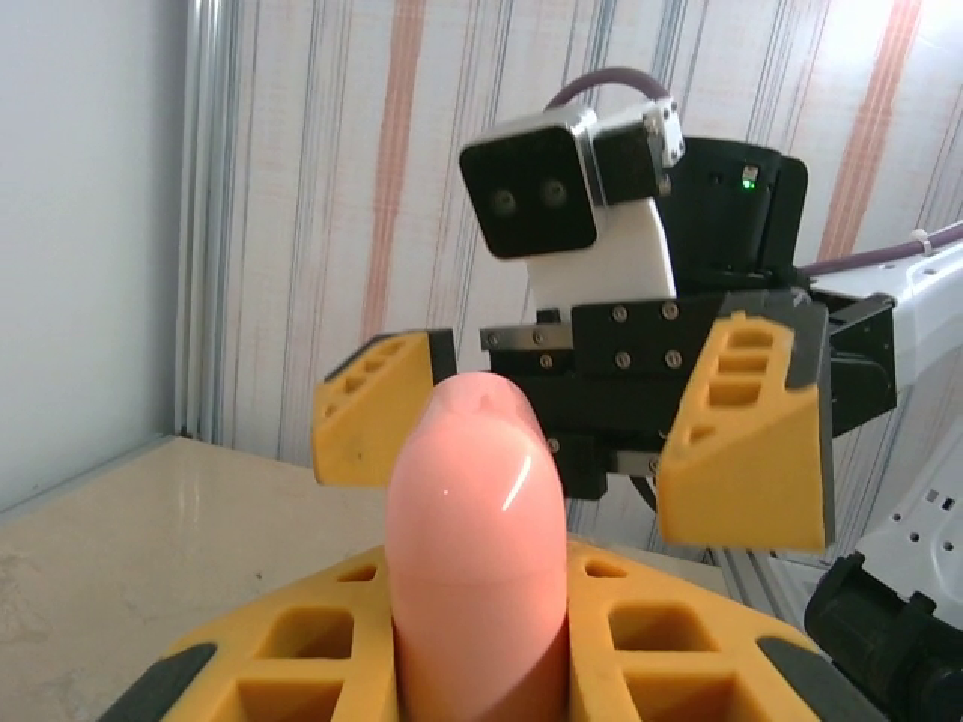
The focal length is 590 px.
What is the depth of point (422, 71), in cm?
69.9
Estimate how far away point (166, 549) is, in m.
0.552
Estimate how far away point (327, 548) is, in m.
0.596
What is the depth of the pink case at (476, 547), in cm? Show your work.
Actual size ~ 2.0 cm
Edge pixels: (385, 549), (564, 546)
Apparent size = sqrt((564 - 385)**2 + (549 - 546)**2) = 179 px
Depth = focal length * actual size / apparent size = 590 * 2.0 / 179 = 6.6 cm
